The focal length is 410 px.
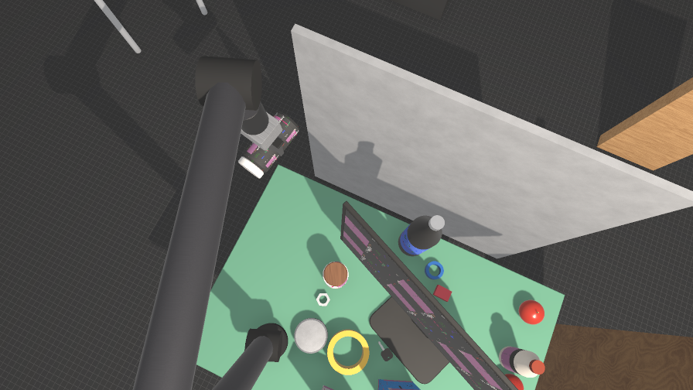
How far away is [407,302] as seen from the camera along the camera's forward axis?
840mm

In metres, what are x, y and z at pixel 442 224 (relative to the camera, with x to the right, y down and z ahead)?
(0.197, 0.060, 0.854)

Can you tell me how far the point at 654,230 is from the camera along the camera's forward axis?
187.4cm

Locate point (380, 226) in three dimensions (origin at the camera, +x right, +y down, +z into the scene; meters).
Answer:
(0.094, 0.087, 1.155)

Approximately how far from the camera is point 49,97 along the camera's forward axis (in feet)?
6.443

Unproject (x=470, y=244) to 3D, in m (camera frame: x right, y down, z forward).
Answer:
(0.539, 0.213, 1.796)

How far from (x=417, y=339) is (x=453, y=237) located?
0.816 metres

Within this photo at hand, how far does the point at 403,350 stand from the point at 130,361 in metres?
1.229

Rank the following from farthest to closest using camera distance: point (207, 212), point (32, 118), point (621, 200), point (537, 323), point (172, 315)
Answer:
point (32, 118) → point (537, 323) → point (621, 200) → point (207, 212) → point (172, 315)

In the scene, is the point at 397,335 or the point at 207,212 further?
the point at 397,335

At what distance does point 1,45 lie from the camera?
2.027m

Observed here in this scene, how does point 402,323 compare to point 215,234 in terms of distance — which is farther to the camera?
point 402,323

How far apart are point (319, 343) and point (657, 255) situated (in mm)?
1669

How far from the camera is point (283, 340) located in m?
1.041

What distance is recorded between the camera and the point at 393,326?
1.080 meters

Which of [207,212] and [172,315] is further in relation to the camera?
[207,212]

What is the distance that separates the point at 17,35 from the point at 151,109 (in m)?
0.802

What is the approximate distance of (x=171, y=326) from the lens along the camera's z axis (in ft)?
1.347

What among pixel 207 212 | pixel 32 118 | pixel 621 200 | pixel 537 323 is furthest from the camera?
pixel 32 118

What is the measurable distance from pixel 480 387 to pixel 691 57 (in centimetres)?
224.3

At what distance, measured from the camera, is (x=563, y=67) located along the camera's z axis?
2.074 m

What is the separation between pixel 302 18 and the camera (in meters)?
2.108

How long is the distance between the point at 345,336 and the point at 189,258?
0.677 meters
